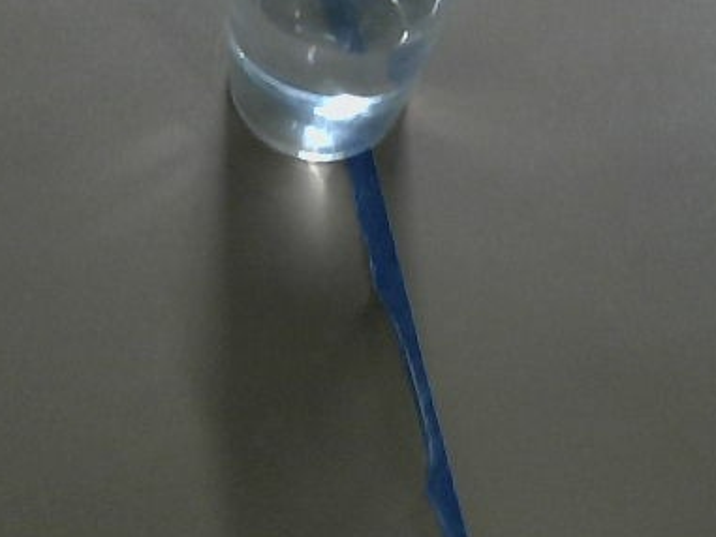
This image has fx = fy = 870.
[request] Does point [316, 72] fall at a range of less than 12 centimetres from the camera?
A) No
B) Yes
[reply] A
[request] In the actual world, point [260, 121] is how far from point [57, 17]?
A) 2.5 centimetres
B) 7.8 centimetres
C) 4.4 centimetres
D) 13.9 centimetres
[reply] B
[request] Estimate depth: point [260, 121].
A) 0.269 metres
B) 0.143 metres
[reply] A
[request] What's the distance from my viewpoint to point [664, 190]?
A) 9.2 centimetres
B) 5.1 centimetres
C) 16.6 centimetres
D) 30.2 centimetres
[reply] D
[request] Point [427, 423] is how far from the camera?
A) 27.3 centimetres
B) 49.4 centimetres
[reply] A
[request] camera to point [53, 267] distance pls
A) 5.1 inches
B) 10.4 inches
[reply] B
